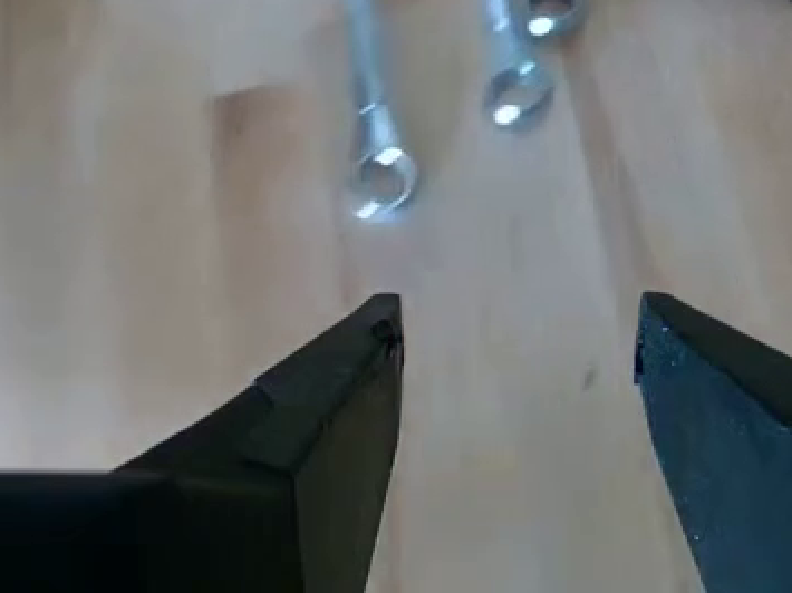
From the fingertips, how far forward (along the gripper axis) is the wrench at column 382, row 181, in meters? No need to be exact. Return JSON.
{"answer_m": 0.14}
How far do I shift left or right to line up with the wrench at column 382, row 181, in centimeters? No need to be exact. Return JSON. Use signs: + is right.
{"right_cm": -4}
